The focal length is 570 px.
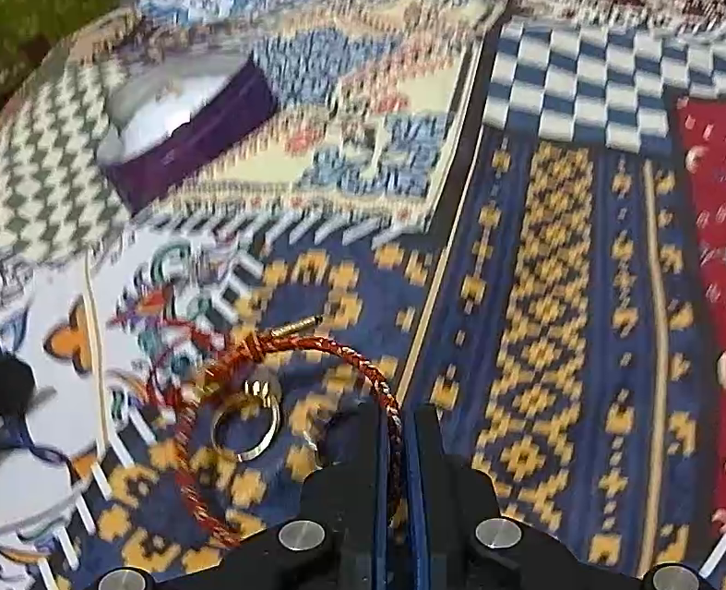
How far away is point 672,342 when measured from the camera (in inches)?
5.88

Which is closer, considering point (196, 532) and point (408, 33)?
point (196, 532)

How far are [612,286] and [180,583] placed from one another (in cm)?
15.4

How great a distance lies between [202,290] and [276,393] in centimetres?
5.8

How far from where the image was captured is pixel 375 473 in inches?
3.65

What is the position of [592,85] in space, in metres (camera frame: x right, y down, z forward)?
(0.108, -0.099, 0.241)

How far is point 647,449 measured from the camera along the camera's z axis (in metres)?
0.13

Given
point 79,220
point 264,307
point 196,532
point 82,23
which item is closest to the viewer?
point 196,532

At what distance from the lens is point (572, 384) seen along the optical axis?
0.485 ft

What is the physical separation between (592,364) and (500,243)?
2.17 inches

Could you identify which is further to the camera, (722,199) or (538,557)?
(722,199)

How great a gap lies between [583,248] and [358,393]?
9.8 cm

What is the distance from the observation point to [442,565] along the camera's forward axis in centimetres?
7.4

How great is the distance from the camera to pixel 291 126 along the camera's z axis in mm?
242

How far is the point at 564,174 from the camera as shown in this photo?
213 millimetres

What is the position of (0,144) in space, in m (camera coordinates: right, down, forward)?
(-0.287, -0.116, 0.373)

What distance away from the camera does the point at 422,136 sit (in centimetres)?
22.3

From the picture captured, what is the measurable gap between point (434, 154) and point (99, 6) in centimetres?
178.9

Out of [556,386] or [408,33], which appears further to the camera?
[408,33]

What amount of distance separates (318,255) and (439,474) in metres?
0.11

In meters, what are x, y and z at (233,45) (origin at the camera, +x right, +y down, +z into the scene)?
(-0.089, -0.169, 0.356)

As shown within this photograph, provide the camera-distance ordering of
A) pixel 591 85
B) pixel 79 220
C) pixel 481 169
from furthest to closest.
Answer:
pixel 79 220 > pixel 591 85 > pixel 481 169

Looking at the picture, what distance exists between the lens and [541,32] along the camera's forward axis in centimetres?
25.3
